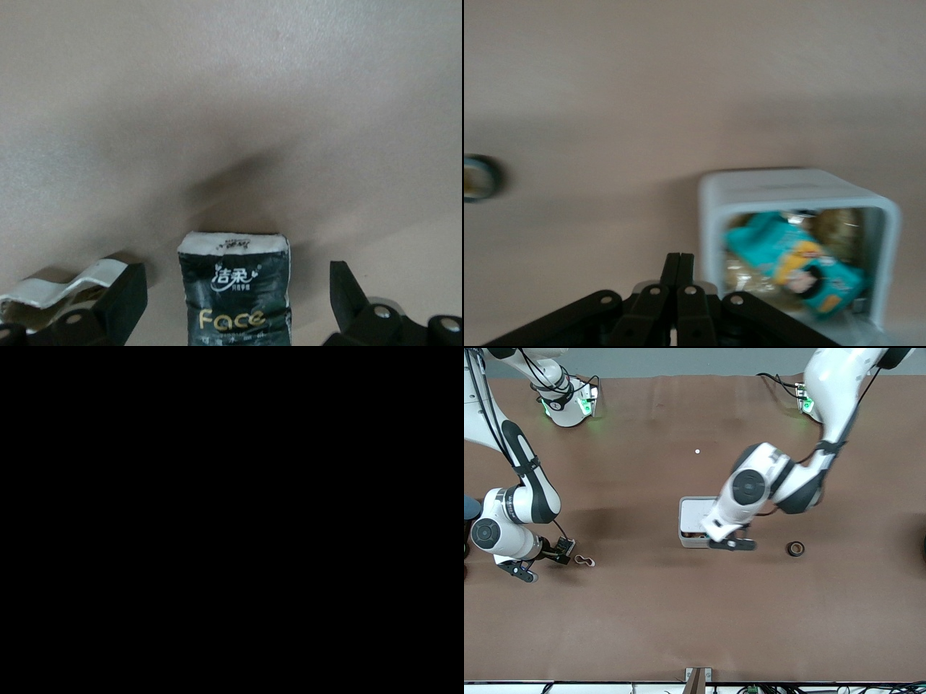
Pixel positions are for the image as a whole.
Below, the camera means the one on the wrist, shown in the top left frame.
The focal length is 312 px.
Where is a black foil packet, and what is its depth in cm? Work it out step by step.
Pixel: (236, 290)
Endpoints: (184, 289), (287, 289)
Size in the image = 287 - 184 = 103 px
Real size: about 5.1 cm
Distance from the camera = focal length * real size / size in the image = 312 * 5.1 / 103 = 15.4 cm
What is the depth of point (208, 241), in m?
0.161
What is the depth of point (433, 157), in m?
0.164
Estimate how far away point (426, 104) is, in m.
0.157
